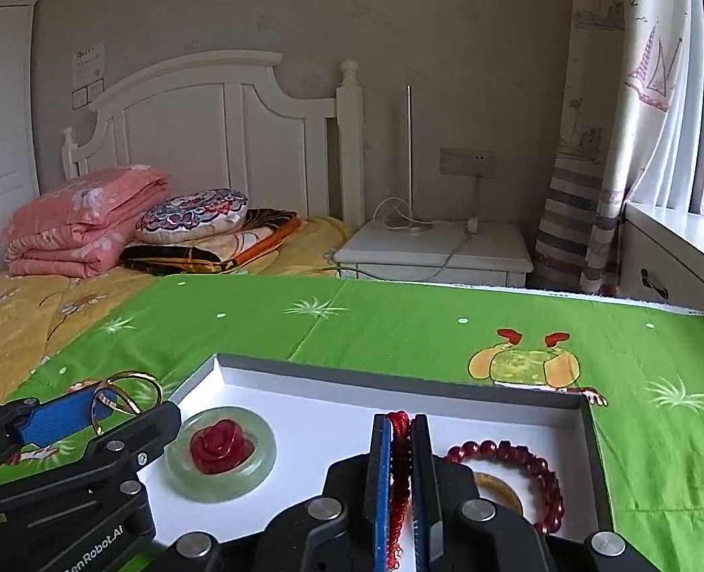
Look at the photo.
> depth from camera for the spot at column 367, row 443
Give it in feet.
0.9 feet from the camera.
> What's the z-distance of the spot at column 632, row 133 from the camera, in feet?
About 2.2 feet from the camera.
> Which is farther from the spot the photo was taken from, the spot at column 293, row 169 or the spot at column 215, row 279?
The spot at column 293, row 169 is deeper.
